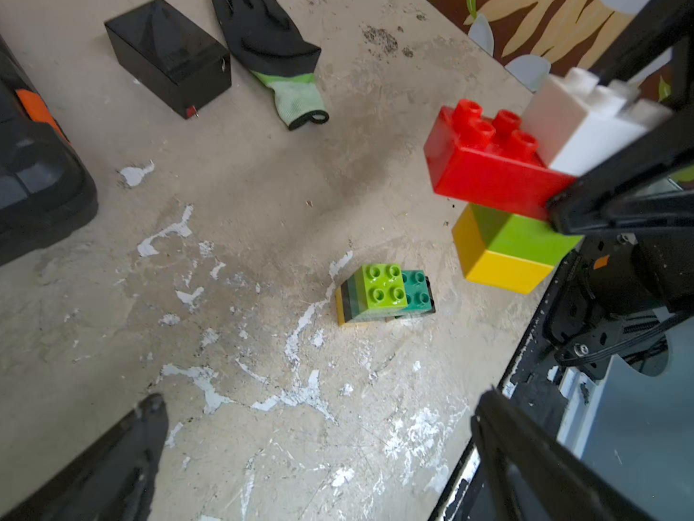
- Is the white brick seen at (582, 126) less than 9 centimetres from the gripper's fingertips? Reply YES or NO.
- NO
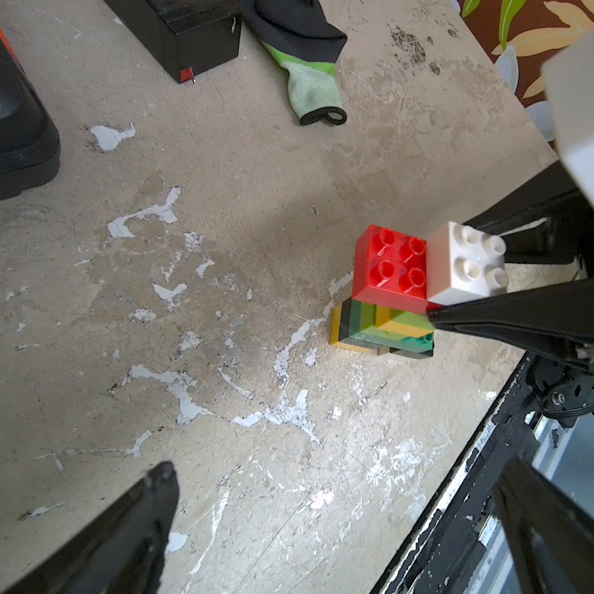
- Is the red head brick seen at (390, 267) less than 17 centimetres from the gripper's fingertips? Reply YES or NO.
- YES
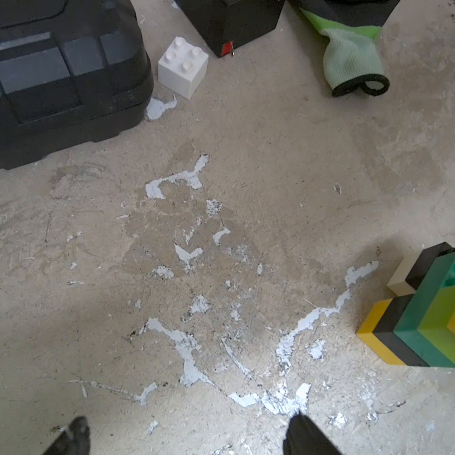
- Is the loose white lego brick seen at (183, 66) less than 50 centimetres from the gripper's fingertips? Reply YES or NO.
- YES
